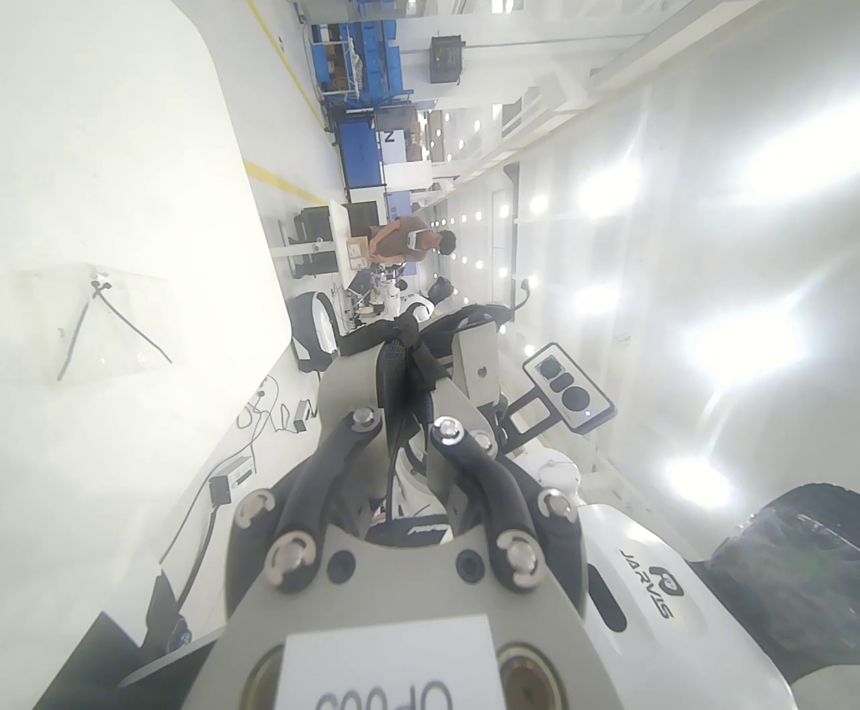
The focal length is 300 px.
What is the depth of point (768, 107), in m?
2.802
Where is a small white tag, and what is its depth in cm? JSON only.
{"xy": [440, 664], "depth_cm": 4.9}
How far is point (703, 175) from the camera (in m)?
3.268
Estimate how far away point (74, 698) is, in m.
0.457
